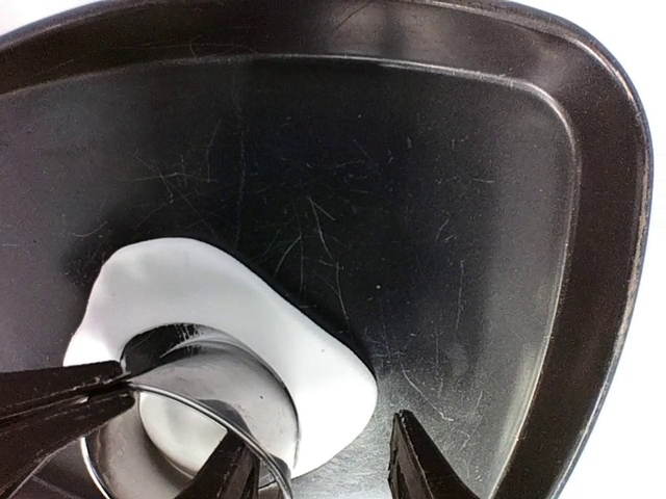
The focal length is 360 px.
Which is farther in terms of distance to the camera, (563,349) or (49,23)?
(563,349)

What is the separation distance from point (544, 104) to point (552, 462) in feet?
0.44

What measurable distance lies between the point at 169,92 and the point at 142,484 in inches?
5.45

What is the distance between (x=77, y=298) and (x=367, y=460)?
0.13 metres

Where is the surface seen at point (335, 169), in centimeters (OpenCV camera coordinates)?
(0.3, -2.3, 10.2)

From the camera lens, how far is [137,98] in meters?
0.10

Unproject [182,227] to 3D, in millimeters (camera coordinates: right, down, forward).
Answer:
(-45, -7, 107)

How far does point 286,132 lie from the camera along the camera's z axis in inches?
3.96

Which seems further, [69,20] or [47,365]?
[47,365]

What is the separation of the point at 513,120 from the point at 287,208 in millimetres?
76

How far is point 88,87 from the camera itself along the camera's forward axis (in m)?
0.10

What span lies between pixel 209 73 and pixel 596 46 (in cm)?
11.6

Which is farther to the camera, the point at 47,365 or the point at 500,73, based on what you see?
the point at 47,365

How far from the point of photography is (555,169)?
0.326ft

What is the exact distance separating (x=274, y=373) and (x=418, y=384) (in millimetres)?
49

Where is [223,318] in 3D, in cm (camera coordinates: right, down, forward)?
(-3.2, 2.1, 10.6)

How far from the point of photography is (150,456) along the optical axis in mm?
110

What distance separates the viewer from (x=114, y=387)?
0.250 feet

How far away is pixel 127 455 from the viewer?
0.10 meters

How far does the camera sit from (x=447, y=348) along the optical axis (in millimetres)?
111

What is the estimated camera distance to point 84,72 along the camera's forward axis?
97 millimetres
